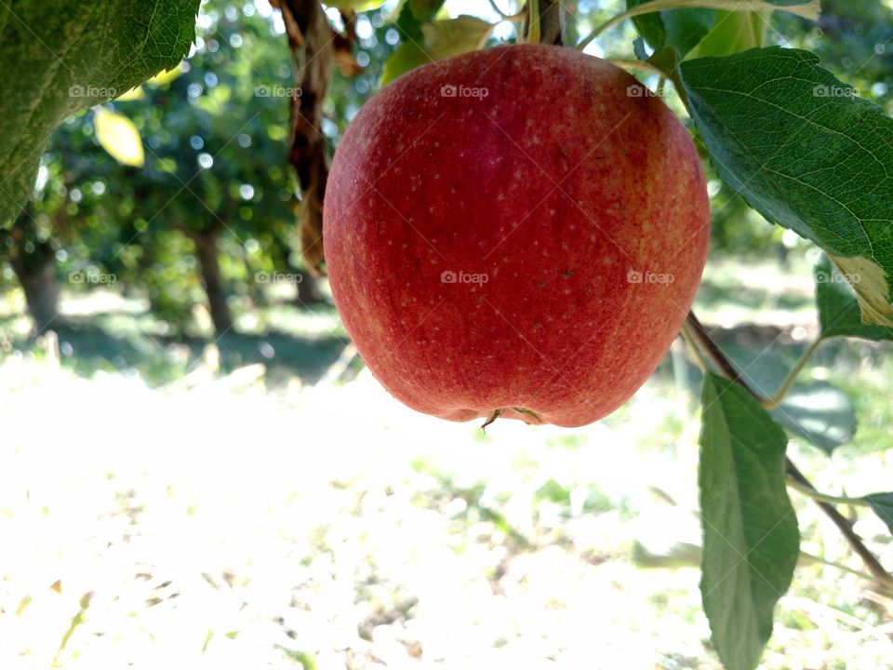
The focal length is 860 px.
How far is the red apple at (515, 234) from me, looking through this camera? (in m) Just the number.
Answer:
0.156
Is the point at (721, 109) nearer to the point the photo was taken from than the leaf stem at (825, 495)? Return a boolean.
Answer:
true
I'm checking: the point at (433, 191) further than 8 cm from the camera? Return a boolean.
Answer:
true
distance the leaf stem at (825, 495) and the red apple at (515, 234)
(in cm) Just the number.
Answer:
13.2
